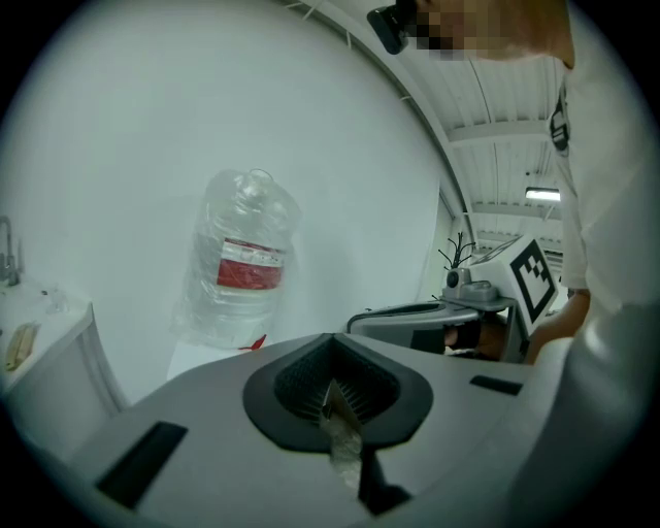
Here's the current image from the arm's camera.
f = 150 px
Query: Depth to the bottle, please.
Result: 0.288 m.
Query: Distance from the spot at pixel x=423, y=185 to the spot at pixel x=242, y=189?
Result: Around 1.522 m.
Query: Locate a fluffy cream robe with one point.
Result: This photo doesn't show any fluffy cream robe.
Query: Does the spot at pixel x=424, y=154 lie farther from the camera than the spot at pixel x=458, y=202?
Result: no
